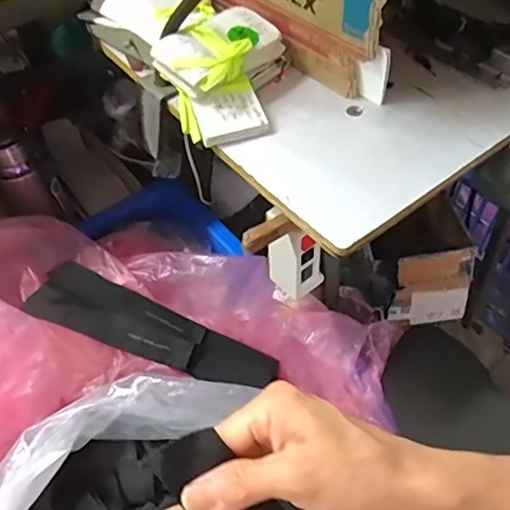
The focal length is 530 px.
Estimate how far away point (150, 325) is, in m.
0.642
